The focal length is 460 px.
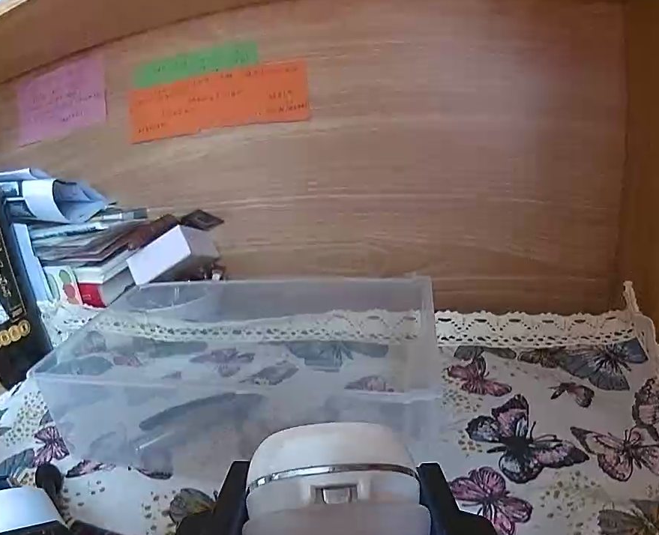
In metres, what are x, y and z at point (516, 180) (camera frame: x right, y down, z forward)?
(0.184, -0.093, 0.432)

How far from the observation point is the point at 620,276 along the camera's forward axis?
0.41 m

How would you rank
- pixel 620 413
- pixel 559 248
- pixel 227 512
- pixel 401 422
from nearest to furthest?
pixel 227 512 → pixel 401 422 → pixel 620 413 → pixel 559 248

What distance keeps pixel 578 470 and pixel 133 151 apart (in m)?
0.53

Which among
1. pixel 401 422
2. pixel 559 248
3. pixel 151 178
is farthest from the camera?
pixel 151 178

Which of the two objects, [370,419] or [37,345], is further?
[37,345]

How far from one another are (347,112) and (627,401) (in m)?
0.36

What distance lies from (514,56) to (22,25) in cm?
43.6

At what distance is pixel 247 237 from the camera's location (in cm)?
50.4

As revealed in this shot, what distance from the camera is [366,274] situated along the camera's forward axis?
0.49 meters

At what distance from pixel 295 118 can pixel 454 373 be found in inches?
11.43

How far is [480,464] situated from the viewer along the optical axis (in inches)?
9.93

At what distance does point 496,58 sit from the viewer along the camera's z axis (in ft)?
1.30

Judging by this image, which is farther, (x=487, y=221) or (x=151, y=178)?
(x=151, y=178)

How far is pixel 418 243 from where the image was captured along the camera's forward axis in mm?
473

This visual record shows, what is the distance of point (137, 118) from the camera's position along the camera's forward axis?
1.574 ft

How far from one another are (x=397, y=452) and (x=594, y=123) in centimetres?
43.1

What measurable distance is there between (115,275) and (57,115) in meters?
0.24

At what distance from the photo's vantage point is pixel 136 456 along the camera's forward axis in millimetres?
261

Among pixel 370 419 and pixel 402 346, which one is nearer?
pixel 370 419

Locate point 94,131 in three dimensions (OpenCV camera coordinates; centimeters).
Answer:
(-27.8, -17.7, 49.3)

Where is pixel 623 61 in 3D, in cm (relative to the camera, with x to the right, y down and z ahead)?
(28.3, -22.2, 36.1)

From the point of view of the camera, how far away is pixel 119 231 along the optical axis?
0.44 meters
